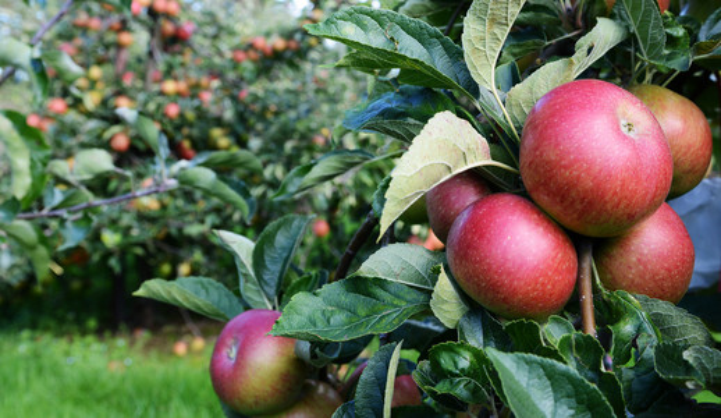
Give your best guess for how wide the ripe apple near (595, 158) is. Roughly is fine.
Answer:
73 mm
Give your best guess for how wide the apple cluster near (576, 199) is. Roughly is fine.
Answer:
141 mm
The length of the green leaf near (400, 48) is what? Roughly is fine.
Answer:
91 mm
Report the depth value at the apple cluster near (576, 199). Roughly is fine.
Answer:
408 mm
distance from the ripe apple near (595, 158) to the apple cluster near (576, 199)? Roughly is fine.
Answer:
21 mm
